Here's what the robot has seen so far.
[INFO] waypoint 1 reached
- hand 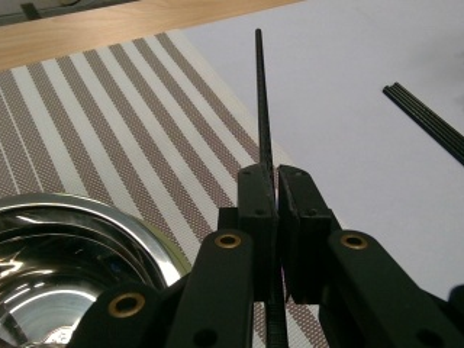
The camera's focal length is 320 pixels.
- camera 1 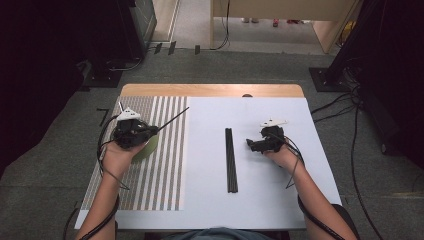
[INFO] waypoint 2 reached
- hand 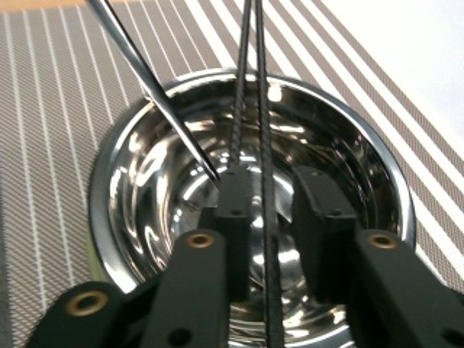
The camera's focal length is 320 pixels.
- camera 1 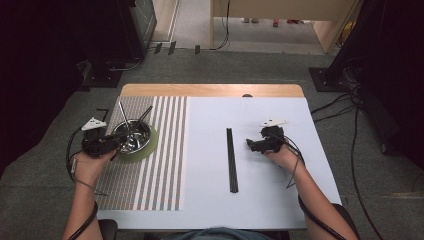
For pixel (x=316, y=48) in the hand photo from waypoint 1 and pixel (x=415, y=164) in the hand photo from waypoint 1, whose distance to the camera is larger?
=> Pixel (x=316, y=48) in the hand photo from waypoint 1.
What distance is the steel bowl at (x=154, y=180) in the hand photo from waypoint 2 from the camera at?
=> 157 mm.
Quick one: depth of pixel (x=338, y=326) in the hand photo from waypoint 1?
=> 69 mm.
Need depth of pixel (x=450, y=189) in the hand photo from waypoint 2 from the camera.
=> 209 mm.
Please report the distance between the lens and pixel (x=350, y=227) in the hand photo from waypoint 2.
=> 74 mm.
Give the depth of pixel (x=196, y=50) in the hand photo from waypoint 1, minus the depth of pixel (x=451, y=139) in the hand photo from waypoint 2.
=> 69 mm.
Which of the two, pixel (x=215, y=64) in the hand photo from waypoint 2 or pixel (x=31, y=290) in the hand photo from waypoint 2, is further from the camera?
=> Pixel (x=215, y=64) in the hand photo from waypoint 2.
